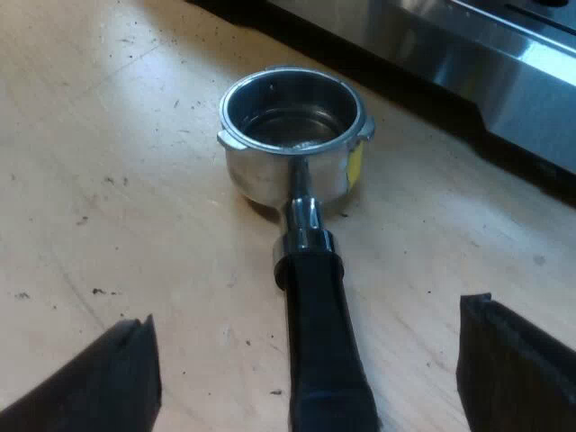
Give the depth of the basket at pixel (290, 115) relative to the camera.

approx. 25.1 centimetres

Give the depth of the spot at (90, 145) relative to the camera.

approx. 25.9 centimetres

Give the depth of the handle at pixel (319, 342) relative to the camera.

approx. 17.5 centimetres

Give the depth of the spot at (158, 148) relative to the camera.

approx. 26.0 centimetres

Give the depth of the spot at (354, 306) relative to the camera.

approx. 21.4 centimetres

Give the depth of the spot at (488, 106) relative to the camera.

approx. 25.0 centimetres

